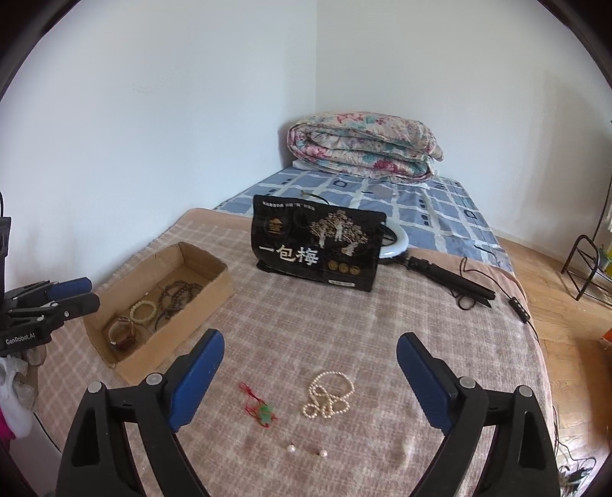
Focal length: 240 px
1. Report the depth value at the point at (121, 356).
0.274 m
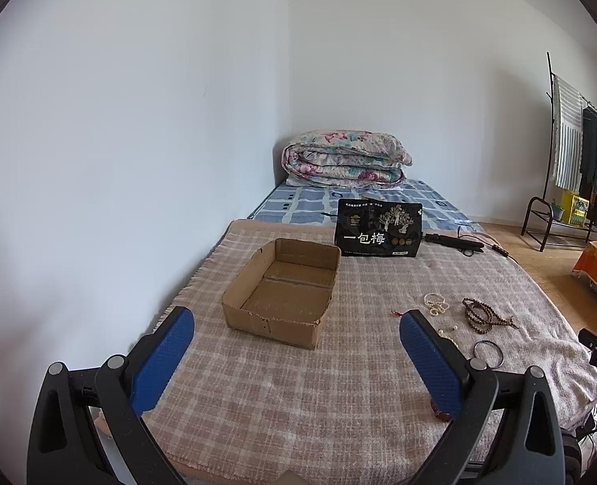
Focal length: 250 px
2. Report the depth value at the point at (317, 429).
0.251 m
